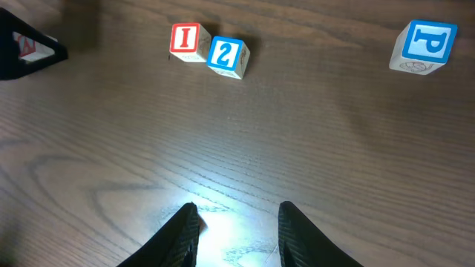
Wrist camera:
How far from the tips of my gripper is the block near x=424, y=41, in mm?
191 mm
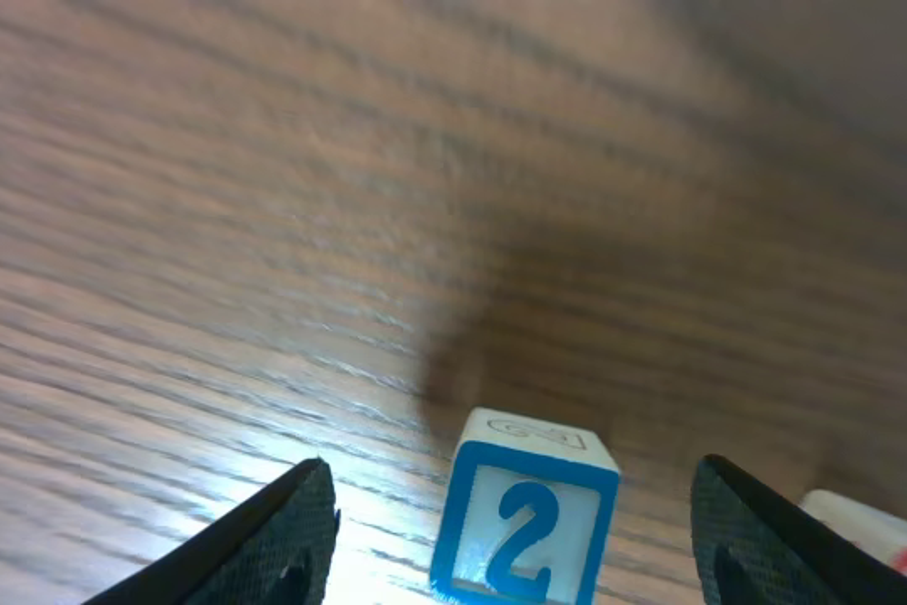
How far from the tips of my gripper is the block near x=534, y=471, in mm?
8 mm
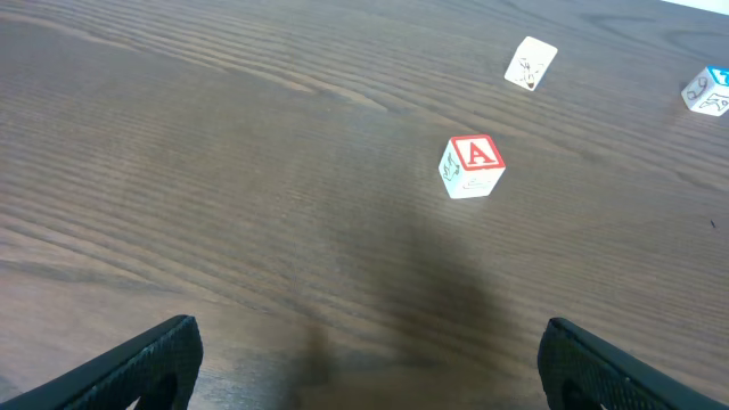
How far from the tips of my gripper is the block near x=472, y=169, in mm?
161 mm
